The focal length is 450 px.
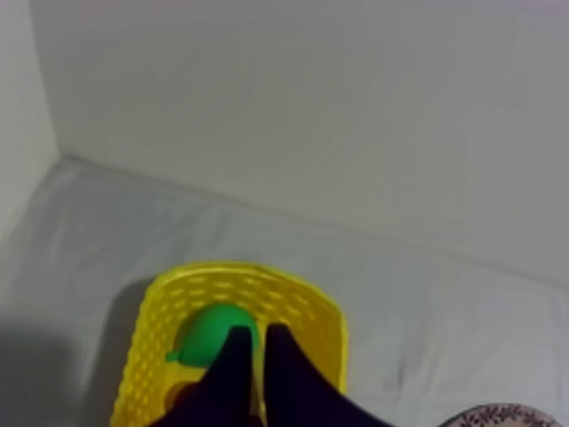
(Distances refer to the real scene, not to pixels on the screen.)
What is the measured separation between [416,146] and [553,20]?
217 millimetres

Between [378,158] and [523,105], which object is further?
[378,158]

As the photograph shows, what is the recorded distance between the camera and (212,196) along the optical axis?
0.605 m

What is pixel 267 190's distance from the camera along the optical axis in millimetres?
594

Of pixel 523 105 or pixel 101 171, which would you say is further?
pixel 101 171

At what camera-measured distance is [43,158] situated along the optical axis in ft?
1.823

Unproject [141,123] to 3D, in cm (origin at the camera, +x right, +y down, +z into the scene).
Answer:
(-17.8, -11.4, 53.6)

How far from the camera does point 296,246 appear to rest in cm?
58.5

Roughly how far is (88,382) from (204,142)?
31.7 centimetres

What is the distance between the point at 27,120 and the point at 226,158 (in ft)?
0.860

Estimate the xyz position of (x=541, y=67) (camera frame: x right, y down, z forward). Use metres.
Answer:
(0.259, -0.144, 0.376)

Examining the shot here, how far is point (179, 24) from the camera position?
421mm

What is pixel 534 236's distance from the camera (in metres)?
0.575

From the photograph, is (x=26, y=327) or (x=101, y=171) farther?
(x=101, y=171)

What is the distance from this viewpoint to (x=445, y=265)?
61.5 centimetres

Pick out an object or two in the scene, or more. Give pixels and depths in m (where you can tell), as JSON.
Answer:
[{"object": "basket", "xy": [322, 332], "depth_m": 0.436}, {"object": "pear", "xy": [211, 337]}]

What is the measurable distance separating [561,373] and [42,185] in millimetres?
798

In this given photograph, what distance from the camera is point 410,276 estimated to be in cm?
59.5
